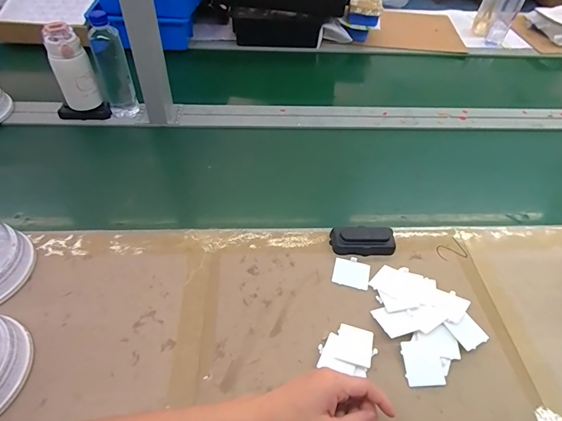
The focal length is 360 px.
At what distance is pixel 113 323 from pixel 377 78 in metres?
1.12

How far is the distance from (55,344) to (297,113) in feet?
2.19

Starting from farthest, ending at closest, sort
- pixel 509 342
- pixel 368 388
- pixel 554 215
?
pixel 554 215
pixel 509 342
pixel 368 388

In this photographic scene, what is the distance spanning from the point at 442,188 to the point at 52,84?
1102 mm

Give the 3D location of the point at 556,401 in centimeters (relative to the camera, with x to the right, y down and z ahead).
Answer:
(35.3, 24.5, 46.2)

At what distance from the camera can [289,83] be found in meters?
1.12

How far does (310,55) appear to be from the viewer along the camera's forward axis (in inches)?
43.02

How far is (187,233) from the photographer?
0.61 metres

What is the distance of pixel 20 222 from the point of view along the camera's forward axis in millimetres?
662

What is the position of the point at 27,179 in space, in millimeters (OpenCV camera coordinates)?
(-484, -59, 690)

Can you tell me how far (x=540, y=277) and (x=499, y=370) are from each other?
208 mm

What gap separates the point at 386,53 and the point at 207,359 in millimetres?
1099

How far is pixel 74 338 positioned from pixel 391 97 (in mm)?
1216

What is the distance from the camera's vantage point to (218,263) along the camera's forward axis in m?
0.58

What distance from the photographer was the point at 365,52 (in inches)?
46.21

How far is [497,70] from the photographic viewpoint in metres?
1.23

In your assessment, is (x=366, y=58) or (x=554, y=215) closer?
(x=554, y=215)

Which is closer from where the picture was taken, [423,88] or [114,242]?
[114,242]

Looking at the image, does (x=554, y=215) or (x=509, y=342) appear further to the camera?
(x=554, y=215)

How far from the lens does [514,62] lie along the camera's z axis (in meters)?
1.21

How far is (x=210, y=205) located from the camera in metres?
0.75

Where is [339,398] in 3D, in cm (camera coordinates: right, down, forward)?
(6.4, 20.7, 39.6)

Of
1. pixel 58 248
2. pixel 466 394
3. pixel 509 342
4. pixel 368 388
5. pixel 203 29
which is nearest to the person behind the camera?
pixel 368 388
